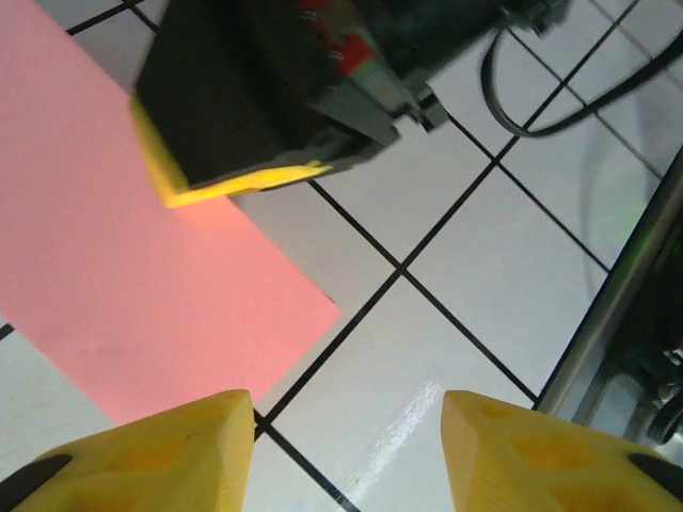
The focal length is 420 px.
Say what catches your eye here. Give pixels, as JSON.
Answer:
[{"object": "black cable", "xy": [488, 88]}]

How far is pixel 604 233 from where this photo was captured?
0.267m

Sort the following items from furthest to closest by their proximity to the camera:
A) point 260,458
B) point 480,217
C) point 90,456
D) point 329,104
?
1. point 480,217
2. point 260,458
3. point 329,104
4. point 90,456

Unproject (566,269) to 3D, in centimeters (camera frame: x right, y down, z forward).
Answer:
(13.5, 0.6, 25.0)

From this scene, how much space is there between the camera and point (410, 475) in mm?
190

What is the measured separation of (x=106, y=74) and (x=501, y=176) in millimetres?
224

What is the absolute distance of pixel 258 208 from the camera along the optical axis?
208 millimetres

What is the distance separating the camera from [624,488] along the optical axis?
0.058m

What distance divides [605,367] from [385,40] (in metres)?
0.229

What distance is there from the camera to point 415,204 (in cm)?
23.4

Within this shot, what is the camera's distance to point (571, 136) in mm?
286

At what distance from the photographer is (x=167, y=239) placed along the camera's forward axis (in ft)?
0.627

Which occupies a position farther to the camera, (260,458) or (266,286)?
(266,286)

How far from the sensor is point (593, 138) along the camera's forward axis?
0.958ft

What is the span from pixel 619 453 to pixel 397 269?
157mm

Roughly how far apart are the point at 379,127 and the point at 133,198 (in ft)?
0.424

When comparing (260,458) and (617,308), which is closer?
(260,458)

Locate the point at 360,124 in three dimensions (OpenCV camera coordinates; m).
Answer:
(0.005, -0.034, 0.106)
